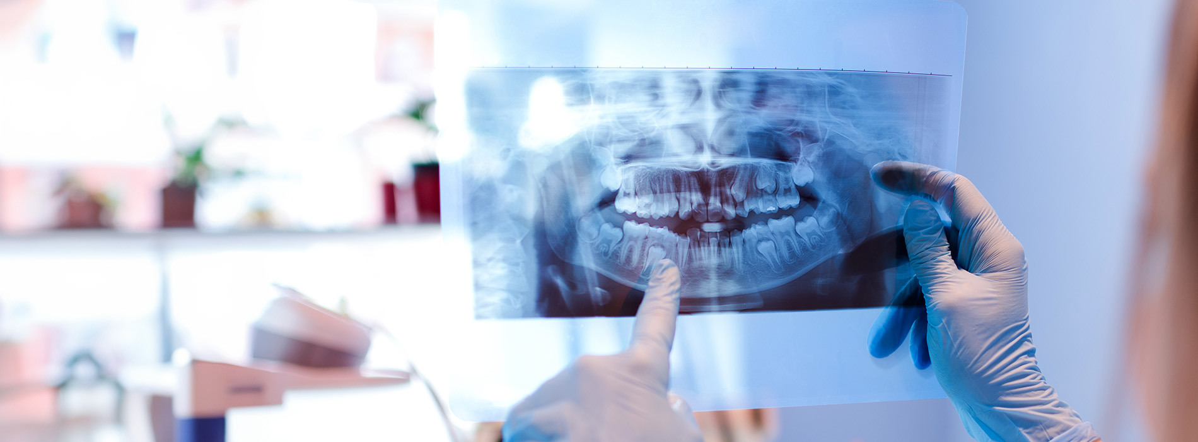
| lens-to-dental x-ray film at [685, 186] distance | 283 millimeters |
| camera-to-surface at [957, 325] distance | 287 millimeters |
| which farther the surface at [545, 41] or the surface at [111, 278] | the surface at [111, 278] |
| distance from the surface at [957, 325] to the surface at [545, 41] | 272 millimeters |
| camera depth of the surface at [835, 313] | 299 millimeters |
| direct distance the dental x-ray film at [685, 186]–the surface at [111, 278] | 370 millimeters |
